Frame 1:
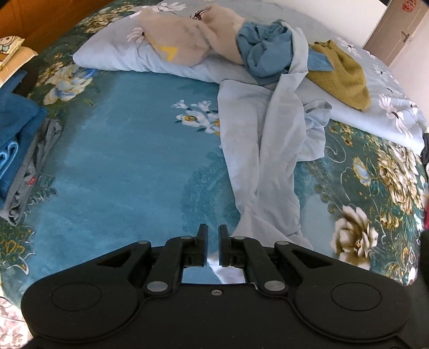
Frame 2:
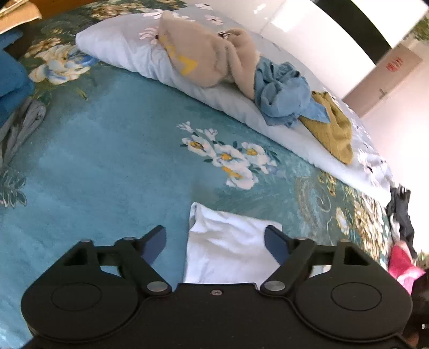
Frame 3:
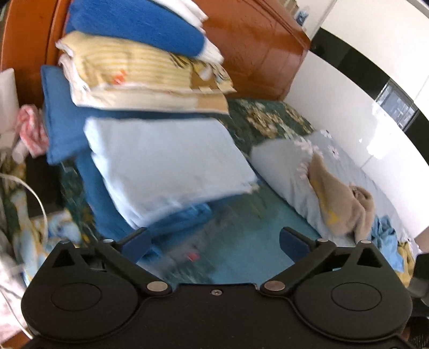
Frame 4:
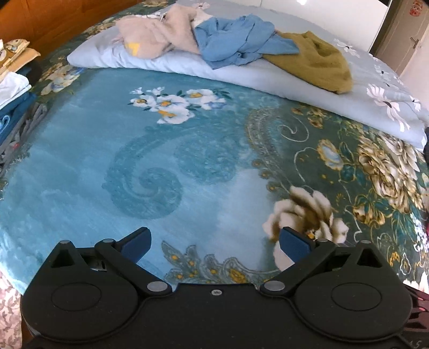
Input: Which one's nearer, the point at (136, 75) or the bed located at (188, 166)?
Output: The bed located at (188, 166) is closer to the camera.
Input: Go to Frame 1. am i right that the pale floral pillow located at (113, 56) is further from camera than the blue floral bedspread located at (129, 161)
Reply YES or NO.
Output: YES
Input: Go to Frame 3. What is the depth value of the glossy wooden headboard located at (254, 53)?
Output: About 0.838 m.
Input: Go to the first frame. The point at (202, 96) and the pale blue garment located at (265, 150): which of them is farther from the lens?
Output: Looks like the point at (202, 96).
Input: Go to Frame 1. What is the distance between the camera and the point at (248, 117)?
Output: The depth is 0.419 m.
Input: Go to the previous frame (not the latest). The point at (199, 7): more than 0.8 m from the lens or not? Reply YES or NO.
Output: NO
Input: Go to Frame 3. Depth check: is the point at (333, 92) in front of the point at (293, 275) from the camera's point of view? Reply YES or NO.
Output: NO
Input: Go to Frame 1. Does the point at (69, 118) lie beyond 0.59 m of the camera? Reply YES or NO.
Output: NO
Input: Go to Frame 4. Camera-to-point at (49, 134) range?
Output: Close to 0.353 m.
